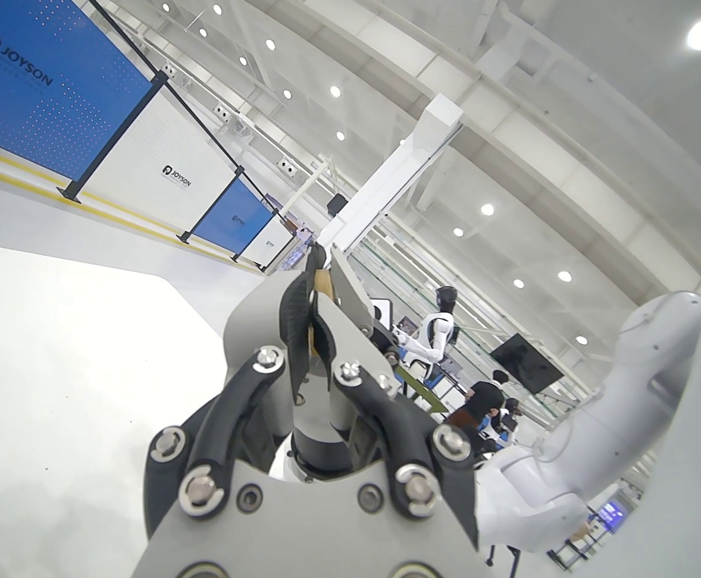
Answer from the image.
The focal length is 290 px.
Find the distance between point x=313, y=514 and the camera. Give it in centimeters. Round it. 6 centimetres
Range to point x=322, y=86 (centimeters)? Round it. 648 centimetres
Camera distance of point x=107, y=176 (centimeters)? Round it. 214 centimetres
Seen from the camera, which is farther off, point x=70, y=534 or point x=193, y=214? point x=193, y=214
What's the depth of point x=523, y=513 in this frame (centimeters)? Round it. 41 centimetres
